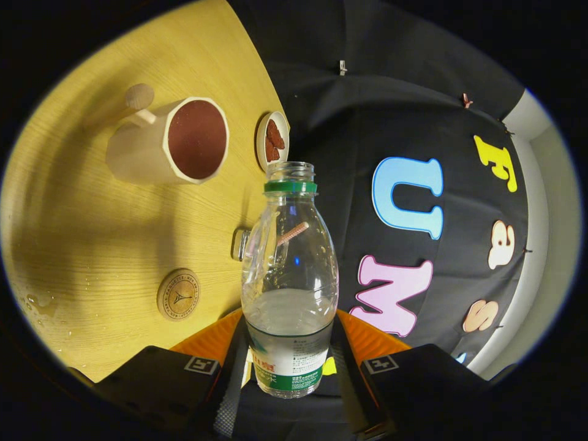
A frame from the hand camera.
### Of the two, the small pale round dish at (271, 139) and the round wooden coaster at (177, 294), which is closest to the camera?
The round wooden coaster.

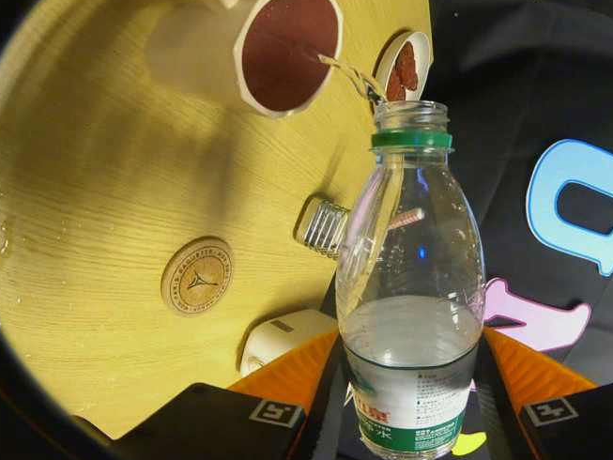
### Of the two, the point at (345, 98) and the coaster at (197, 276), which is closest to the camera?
The coaster at (197, 276).

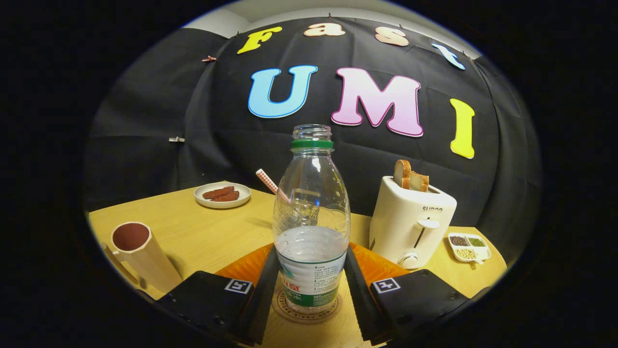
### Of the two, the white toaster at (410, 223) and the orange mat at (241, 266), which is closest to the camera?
The orange mat.

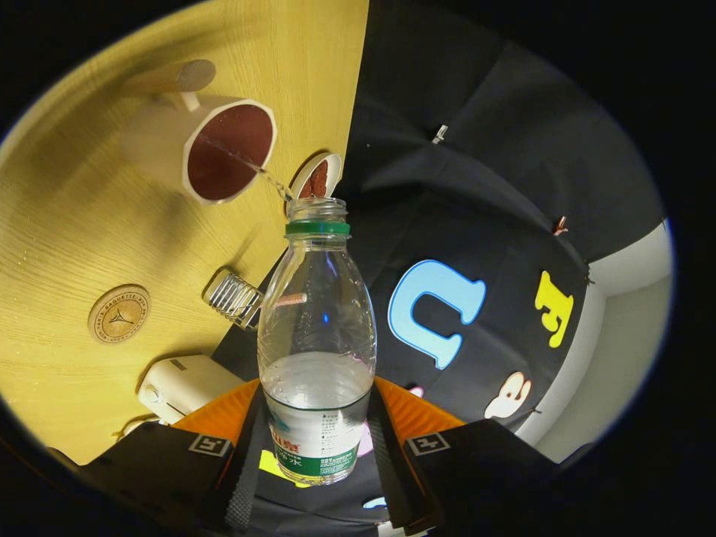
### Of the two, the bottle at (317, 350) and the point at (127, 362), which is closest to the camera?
The bottle at (317, 350).

